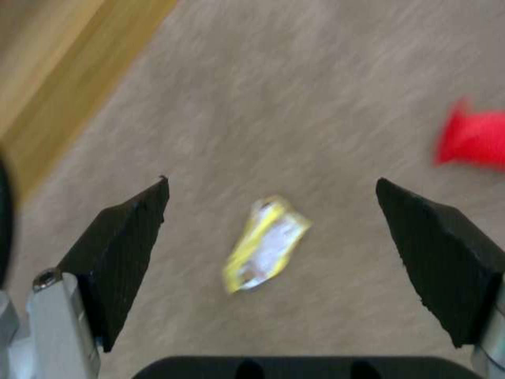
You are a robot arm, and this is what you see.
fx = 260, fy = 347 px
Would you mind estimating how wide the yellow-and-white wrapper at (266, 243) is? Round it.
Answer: 0.06m
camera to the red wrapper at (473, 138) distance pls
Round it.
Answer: 0.26m
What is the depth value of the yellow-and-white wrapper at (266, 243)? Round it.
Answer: 0.31m
